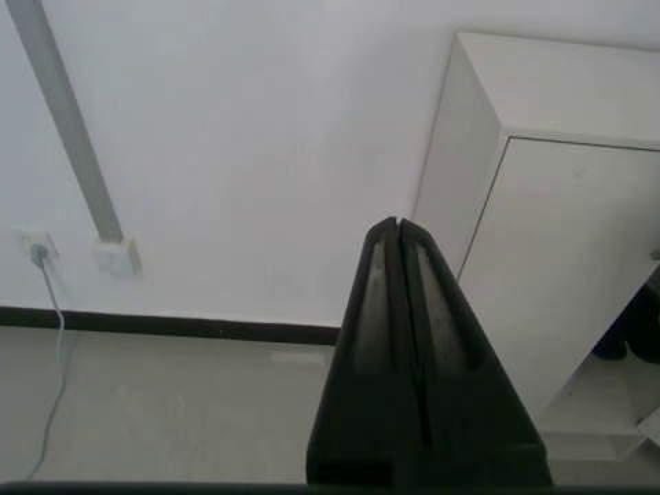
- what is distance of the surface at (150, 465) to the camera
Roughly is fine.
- Maybe 35 in.
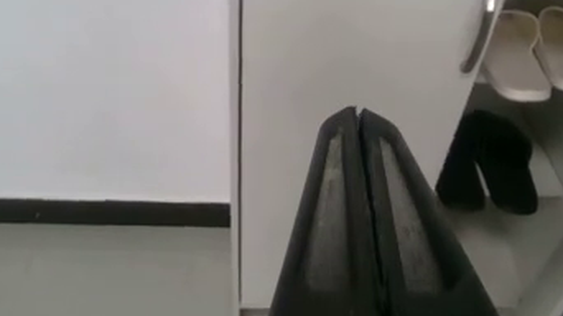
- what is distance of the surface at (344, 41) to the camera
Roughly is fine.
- Maybe 19 in.
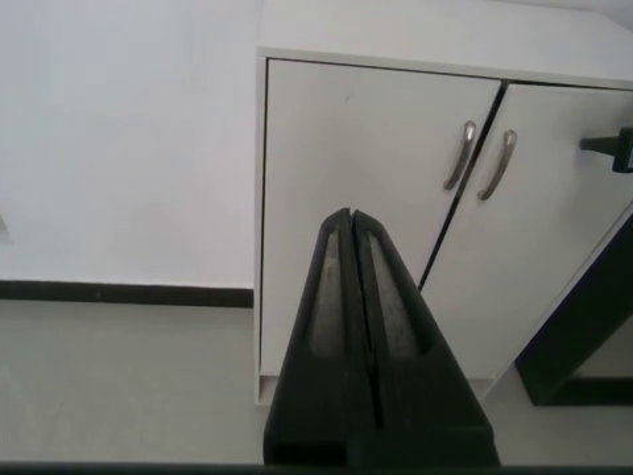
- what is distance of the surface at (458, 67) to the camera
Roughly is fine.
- Maybe 16 in.
